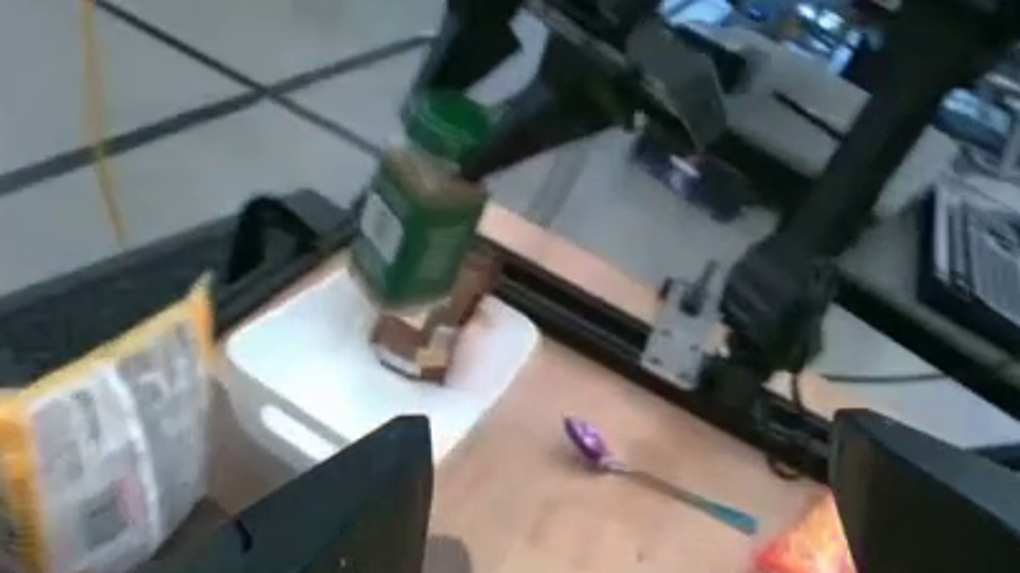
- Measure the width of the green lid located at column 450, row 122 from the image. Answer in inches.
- Probably around 1.5 inches.
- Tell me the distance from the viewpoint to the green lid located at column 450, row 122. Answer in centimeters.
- About 36.0 centimeters from the camera.
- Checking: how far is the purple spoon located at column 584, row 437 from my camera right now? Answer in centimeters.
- Its depth is about 61.9 centimeters.
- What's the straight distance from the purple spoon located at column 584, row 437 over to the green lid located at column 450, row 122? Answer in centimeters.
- Around 32.4 centimeters.
